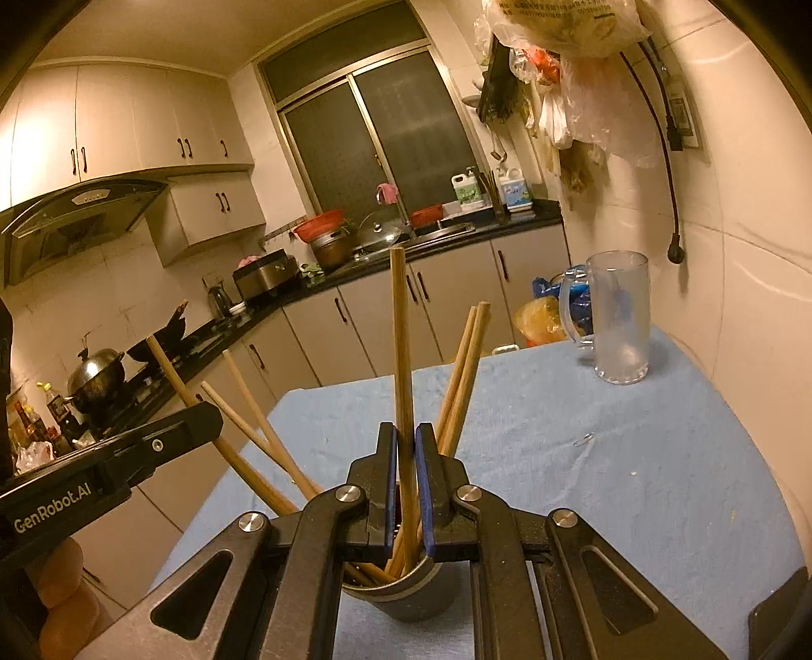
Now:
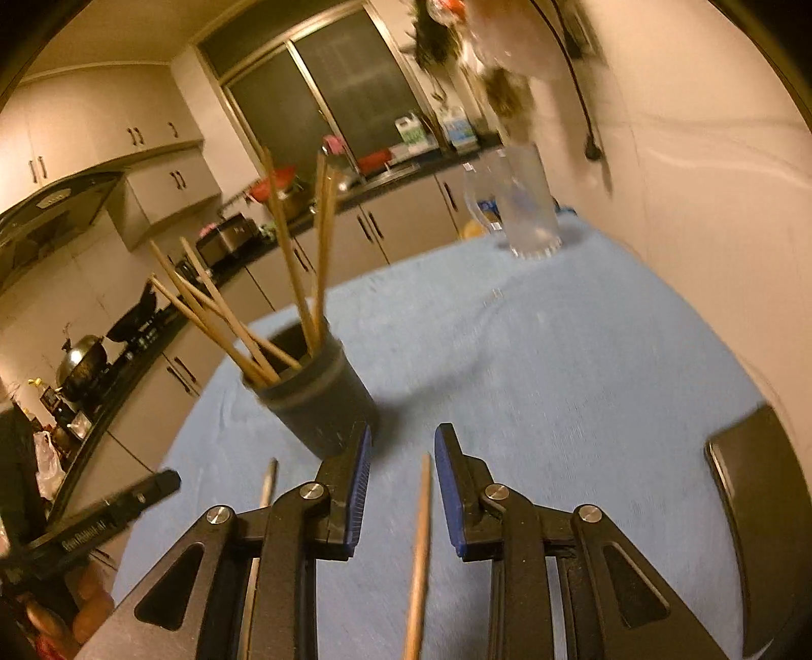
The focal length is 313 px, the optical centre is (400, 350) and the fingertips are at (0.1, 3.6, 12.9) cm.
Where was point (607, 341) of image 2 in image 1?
[695, 510]
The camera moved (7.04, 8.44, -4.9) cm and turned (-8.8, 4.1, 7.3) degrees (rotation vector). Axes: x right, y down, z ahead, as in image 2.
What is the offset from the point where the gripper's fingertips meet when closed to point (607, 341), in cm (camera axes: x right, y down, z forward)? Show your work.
In image 1: (695, 510)
Lens distortion: too large to triangulate
Depth by eye ≈ 22.6 cm
Right of the camera ≈ 17.8 cm
Down from the camera ≈ -0.8 cm
Offset = (right, down, depth) - fingertips = (17.8, -0.8, 22.6) - (0.1, 3.6, 12.9) = (17.7, -4.4, 9.7) cm
Is that point where the fingertips would close? no
